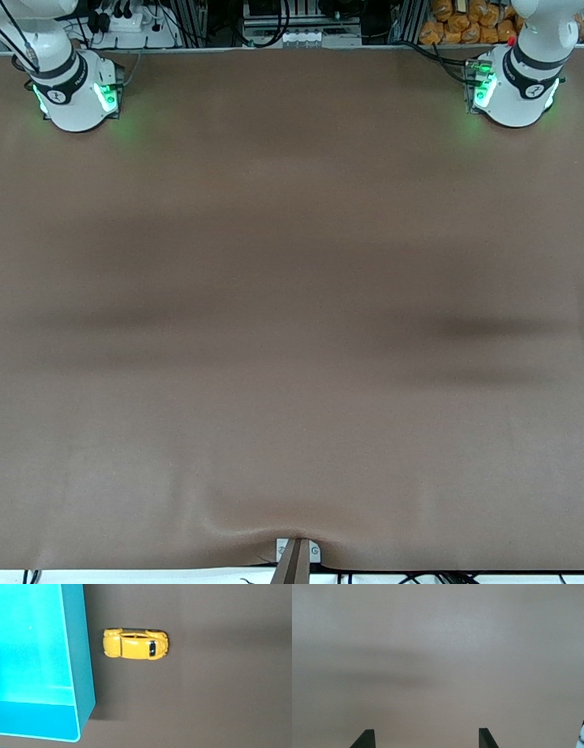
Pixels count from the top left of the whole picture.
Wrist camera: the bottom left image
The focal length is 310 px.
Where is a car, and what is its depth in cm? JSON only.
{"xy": [135, 644], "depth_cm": 48.8}
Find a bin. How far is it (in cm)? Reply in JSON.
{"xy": [69, 640], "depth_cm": 44.9}
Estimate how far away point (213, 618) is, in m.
0.47
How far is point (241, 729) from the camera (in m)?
0.52
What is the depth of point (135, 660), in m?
0.53
